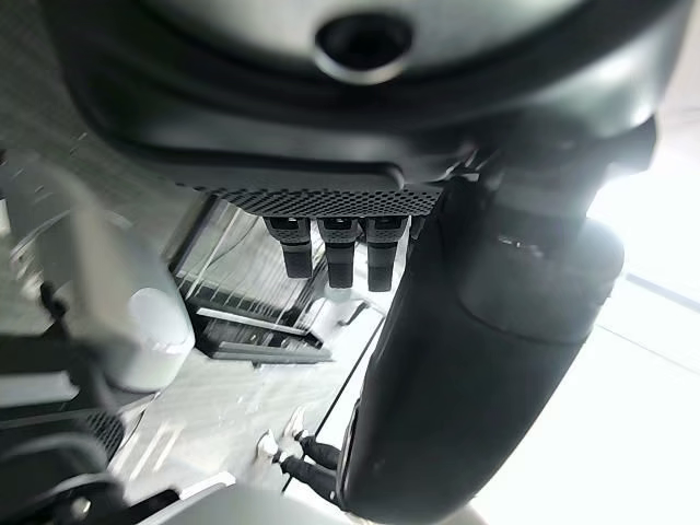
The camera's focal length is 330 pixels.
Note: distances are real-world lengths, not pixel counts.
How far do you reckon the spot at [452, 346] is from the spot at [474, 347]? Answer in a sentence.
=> In the real scene, the spot at [452, 346] and the spot at [474, 347] are separated by 0.4 cm, point to point.
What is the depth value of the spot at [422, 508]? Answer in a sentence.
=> The scene depth at the spot at [422, 508] is 8.7 cm.
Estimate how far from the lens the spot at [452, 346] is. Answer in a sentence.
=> Looking through the camera, the spot at [452, 346] is about 6.5 cm away.
